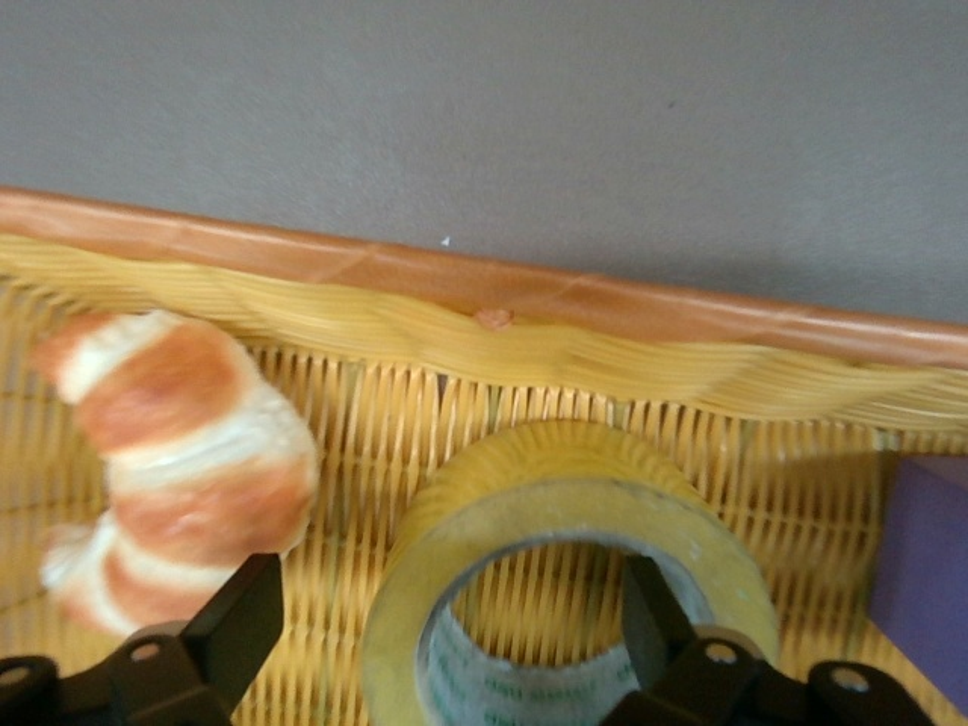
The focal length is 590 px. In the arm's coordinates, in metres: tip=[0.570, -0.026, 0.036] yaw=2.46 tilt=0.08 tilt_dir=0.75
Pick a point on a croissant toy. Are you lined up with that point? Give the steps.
Croissant toy: at (182, 439)
Going straight down, the gripper lands at: (452, 591)
Gap right in the picture ≈ -0.068 m
Gap up in the picture ≈ 0.047 m
Picture right, in the arm's axes = (cos(yaw), sin(yaw)) = (cos(2.46), sin(2.46)) = (-0.777, 0.630)
Picture up, in the arm's axes = (-sin(yaw), cos(yaw)) = (-0.630, -0.777)
Move = gap right · picture right + gap up · picture up = -0.068 · (-0.777, 0.630) + 0.047 · (-0.630, -0.777) = (0.023, -0.079) m
Target = tip + move = (0.570, -0.026) + (0.023, -0.079) = (0.593, -0.105) m
Length of the move = √(0.023² + (-0.079)²) = 0.082 m
Lined up (within 0.02 m)? 0.082 ≥ 0.02, so no
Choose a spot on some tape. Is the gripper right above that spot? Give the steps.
Tape: at (560, 471)
Going straight down, the gripper lands at: (452, 591)
Gap right in the picture ≈ 0.030 m
Gap up in the picture ≈ 0.037 m
Picture right, in the arm's axes = (cos(yaw), sin(yaw)) = (cos(2.46), sin(2.46)) = (-0.777, 0.630)
Picture up, in the arm's axes = (-sin(yaw), cos(yaw)) = (-0.630, -0.777)
Move = gap right · picture right + gap up · picture up = 0.030 · (-0.777, 0.630) + 0.037 · (-0.630, -0.777) = (-0.047, -0.010) m
Target = tip + move = (0.570, -0.026) + (-0.047, -0.010) = (0.523, -0.036) m
Length of the move = √((-0.047)² + (-0.010)²) = 0.048 m
Lined up (within 0.02 m)? 0.048 ≥ 0.02, so no
